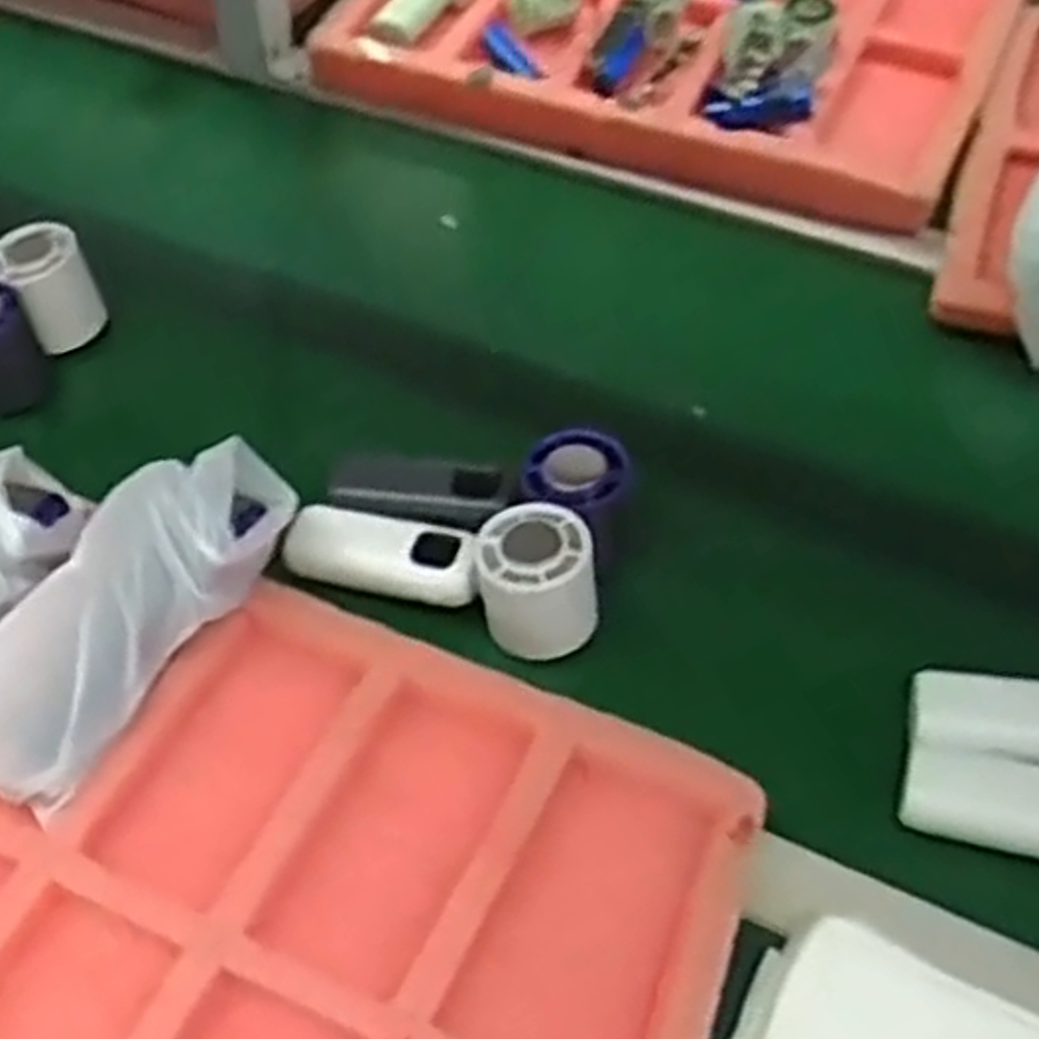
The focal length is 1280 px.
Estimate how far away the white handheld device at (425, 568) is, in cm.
63.5
